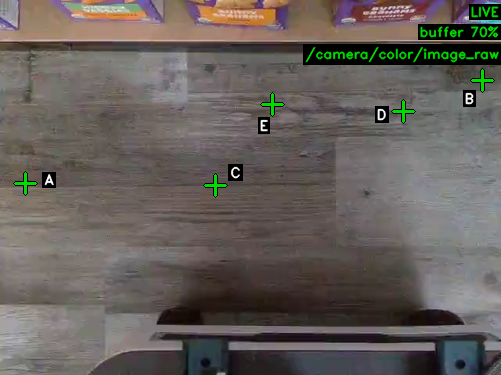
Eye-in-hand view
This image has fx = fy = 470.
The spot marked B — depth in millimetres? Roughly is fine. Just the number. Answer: 783
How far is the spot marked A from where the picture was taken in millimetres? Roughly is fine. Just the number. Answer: 803
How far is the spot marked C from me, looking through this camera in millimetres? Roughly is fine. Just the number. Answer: 794
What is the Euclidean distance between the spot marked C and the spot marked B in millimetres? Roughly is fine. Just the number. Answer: 473
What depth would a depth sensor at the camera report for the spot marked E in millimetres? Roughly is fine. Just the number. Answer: 791
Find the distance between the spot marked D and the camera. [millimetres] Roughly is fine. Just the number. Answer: 786
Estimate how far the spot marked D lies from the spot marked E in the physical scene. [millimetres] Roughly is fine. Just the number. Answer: 217
